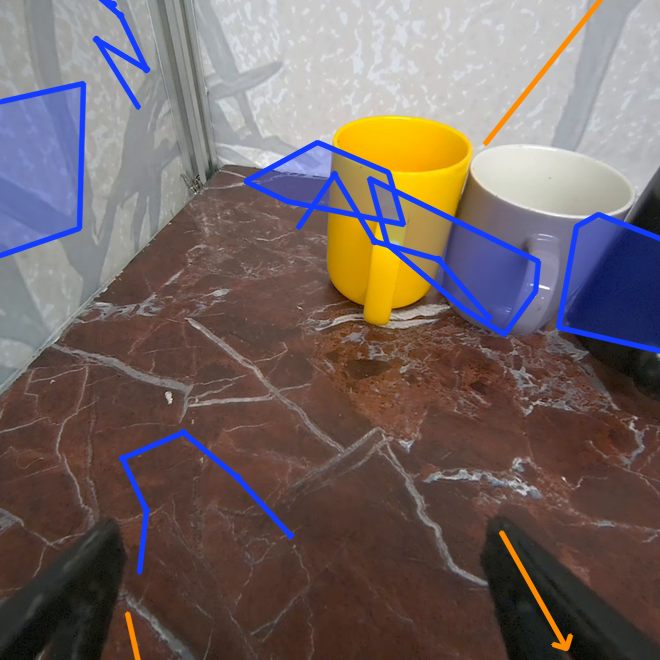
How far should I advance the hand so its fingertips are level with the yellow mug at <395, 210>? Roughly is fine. about 5 inches
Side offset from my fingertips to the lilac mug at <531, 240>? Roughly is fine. right: 5 inches
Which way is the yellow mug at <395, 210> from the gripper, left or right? right
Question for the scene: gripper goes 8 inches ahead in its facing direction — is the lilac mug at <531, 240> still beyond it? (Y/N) N
